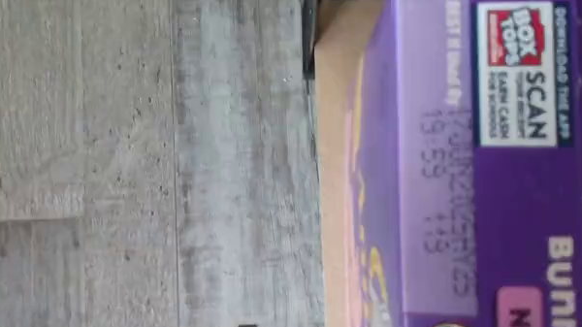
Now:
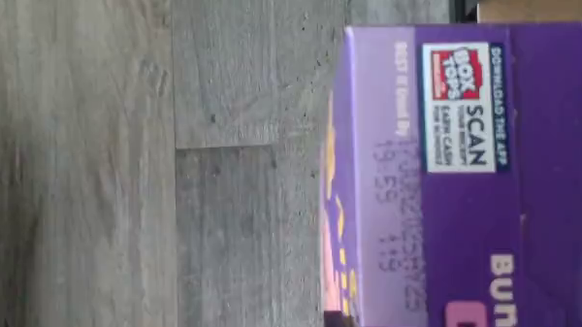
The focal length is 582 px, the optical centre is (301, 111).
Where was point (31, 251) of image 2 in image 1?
out of view
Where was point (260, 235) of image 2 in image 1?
out of view
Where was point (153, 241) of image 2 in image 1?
out of view
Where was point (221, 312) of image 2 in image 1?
out of view
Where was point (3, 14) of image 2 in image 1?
out of view
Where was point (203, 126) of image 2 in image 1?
out of view
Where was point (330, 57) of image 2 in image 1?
[153, 104]
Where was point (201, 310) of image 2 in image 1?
out of view
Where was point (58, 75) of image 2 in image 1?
out of view
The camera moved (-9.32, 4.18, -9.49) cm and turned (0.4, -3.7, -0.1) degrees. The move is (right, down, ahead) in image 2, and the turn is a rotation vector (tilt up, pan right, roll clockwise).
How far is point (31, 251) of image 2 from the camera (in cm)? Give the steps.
In image 1: out of view, so can't triangulate
Estimated depth: about 47.3 cm
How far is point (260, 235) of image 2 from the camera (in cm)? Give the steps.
In image 1: out of view, so can't triangulate
Estimated depth: about 46.2 cm
